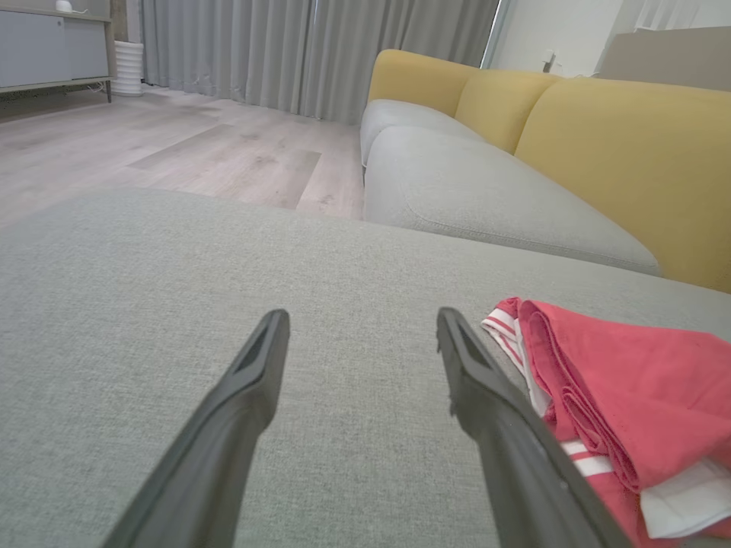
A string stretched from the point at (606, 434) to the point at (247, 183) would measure 164.7 cm.
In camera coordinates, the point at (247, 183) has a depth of 163.0 cm.
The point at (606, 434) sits 19.3 cm from the camera.
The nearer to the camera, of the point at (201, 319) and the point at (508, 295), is the point at (201, 319).
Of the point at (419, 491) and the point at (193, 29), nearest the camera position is the point at (419, 491).
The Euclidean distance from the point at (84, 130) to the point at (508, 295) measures 231.2 cm.
